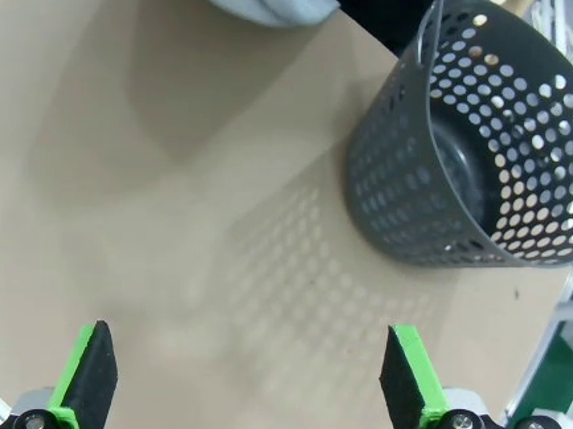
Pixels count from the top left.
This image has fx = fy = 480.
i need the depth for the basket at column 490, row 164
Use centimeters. Its depth is about 55.1 cm.
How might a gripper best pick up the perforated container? Pinch its rim from above.
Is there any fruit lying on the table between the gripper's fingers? No, that area is empty.
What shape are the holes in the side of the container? Round
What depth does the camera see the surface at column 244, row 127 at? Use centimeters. I'd estimate 50.4 cm.
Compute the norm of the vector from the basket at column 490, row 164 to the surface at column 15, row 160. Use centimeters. They're about 53.8 cm apart.
